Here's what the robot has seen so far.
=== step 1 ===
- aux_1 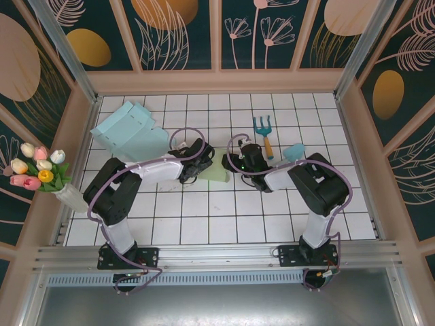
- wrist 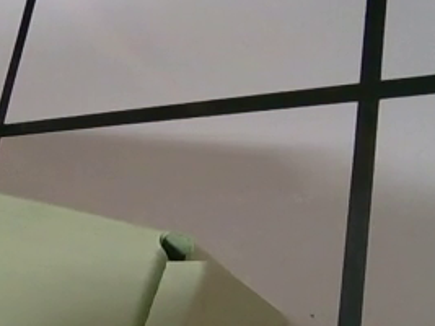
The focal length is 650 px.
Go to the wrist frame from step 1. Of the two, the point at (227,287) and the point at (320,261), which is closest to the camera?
the point at (227,287)
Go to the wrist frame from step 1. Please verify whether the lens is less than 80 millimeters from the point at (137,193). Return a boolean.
false
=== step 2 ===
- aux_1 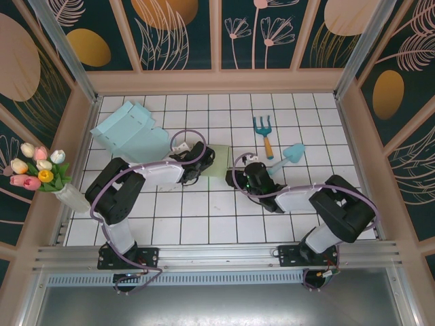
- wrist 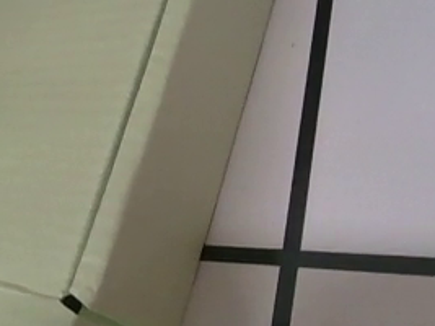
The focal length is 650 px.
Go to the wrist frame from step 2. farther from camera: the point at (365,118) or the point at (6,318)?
the point at (365,118)
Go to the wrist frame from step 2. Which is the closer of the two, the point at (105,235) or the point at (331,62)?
the point at (105,235)
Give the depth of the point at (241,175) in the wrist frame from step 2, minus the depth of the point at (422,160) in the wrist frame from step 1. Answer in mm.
35 millimeters
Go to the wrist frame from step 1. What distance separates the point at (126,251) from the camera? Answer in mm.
92 millimeters
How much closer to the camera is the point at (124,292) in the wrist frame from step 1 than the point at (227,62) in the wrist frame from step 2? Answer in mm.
65 millimeters
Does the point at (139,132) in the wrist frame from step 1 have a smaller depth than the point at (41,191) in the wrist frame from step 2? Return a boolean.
false
